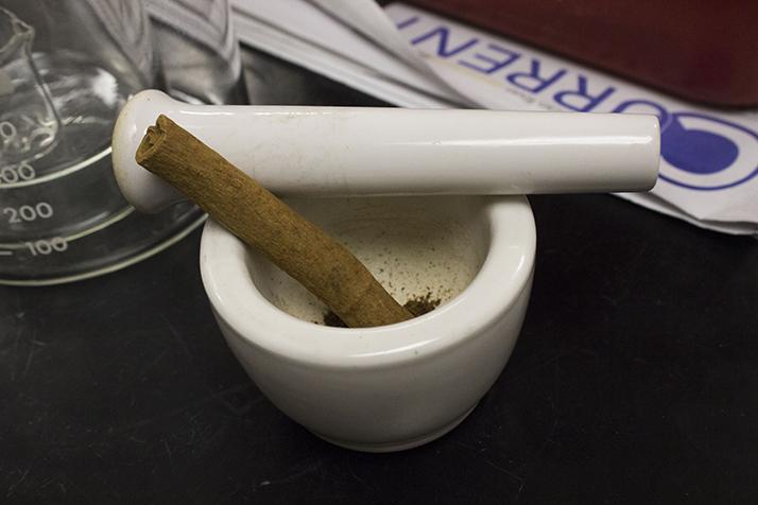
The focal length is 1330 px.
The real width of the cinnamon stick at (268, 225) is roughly 0.014 m.
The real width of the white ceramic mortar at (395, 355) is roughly 0.080 m.
